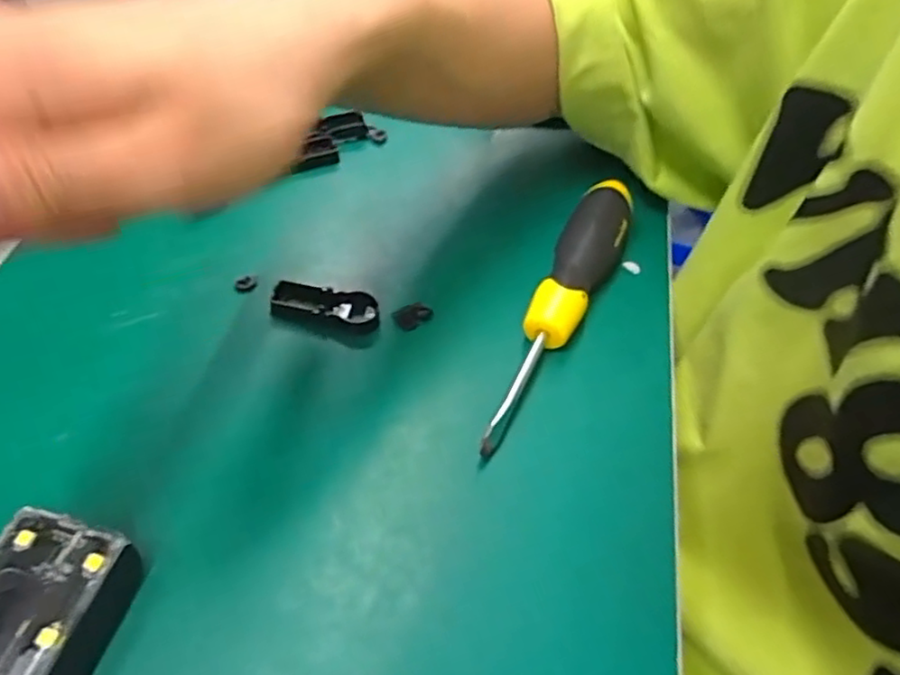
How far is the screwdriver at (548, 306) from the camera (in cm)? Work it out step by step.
Opposite edges: (627, 186), (480, 457)
Actual span across the line of sight: about 15.1 cm
Apparent span = sqrt((627 - 480)^2 + (457 - 186)^2) = 308 px
Focal length: about 650 px
Distance = focal length * actual span / apparent span = 650 * 15.1 / 308 = 31.9 cm
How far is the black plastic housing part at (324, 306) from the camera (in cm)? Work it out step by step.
Opposite edges: (270, 299), (379, 315)
Actual span across the line of sight: about 5.5 cm
Apparent span = sqrt((379 - 270)^2 + (315 - 299)^2) = 110 px
Distance = focal length * actual span / apparent span = 650 * 5.5 / 110 = 32.5 cm
